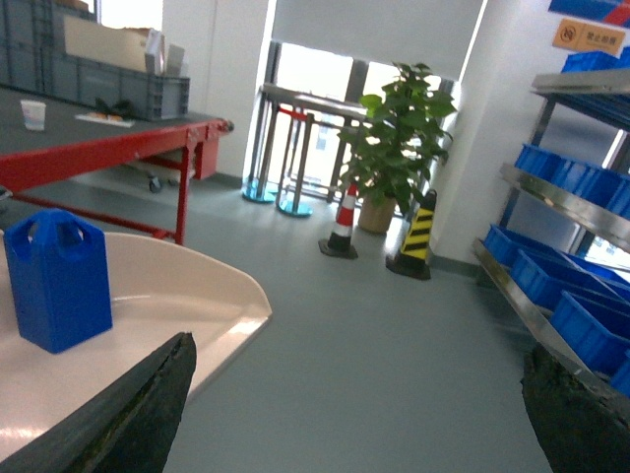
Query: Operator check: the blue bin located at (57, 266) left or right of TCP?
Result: Left
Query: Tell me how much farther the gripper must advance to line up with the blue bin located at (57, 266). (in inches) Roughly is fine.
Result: 6 inches
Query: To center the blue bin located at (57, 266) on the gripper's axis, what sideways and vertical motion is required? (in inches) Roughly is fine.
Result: Left by 7 inches, down by 3 inches
